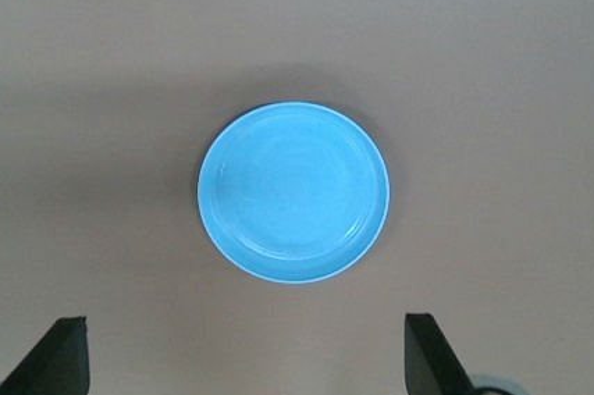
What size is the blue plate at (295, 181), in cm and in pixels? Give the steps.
Real size ≈ 19.7 cm
Edge pixels: (198, 193), (388, 193)
Size in pixels = 388 − 198 = 190 px
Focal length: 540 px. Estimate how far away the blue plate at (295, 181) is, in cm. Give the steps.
Distance from the camera = focal length × real size / size in pixels = 540 × 19.7 / 190 = 56.0 cm
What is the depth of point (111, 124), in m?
0.568
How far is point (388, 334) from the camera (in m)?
0.613
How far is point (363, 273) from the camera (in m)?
0.598
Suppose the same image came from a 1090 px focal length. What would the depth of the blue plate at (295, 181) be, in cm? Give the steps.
Distance from the camera = focal length × real size / size in pixels = 1090 × 19.7 / 190 = 113.0 cm
